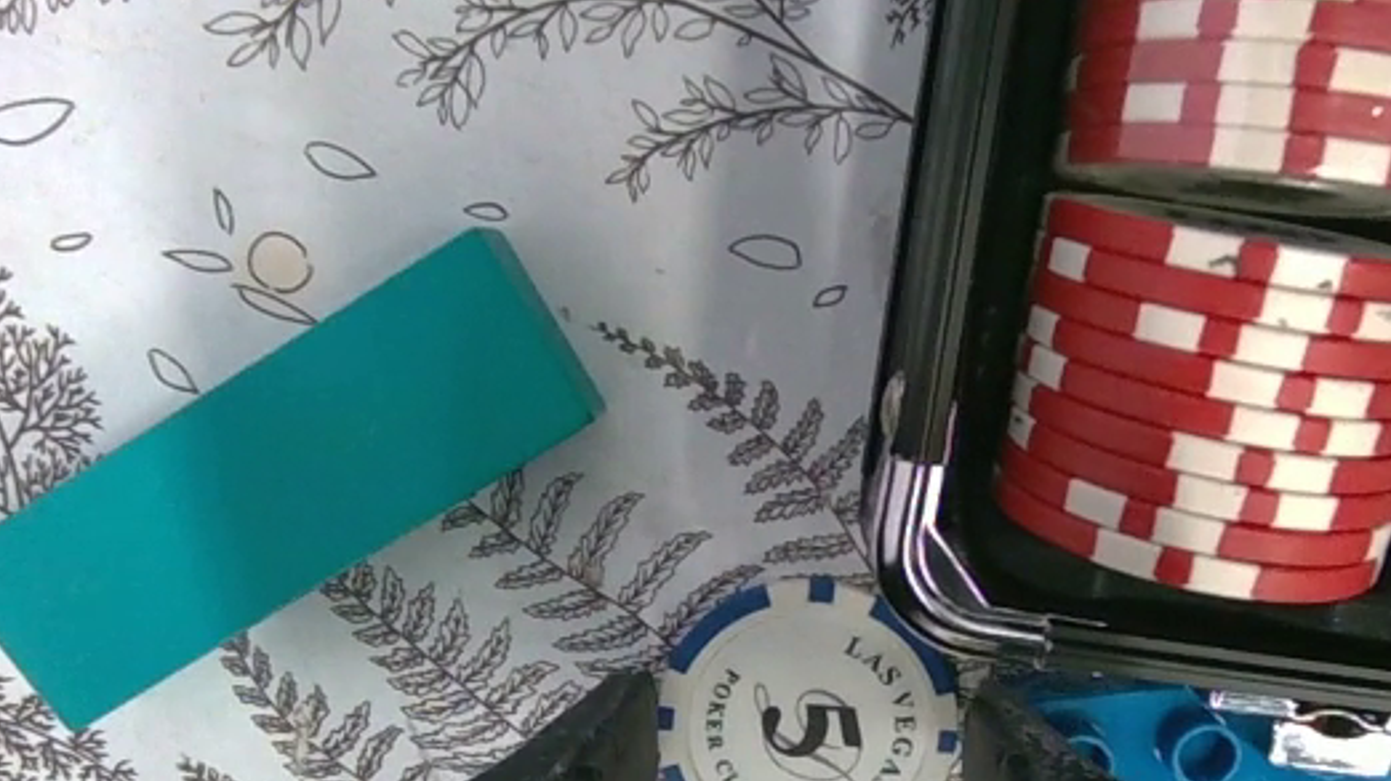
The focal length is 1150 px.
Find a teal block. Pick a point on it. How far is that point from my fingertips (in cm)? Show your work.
Where the fingertips would meet: pixel (803, 703), depth: about 14.9 cm
Teal block: pixel (427, 387), depth: about 12.9 cm
Ahead = object depth - fingertip depth = 12.9 - 14.9 = -2.0 cm
Right of the fingertips: about -4.2 cm
Down from the fingertips: about -3.8 cm
Distance = sqrt(ahead^2 + right^2 + down^2) = sqrt((-2.0)^2 + (-4.2)^2 + (-3.8)^2) = 6.0 cm
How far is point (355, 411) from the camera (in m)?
0.129
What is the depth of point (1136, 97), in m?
0.099
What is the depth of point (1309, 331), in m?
0.096
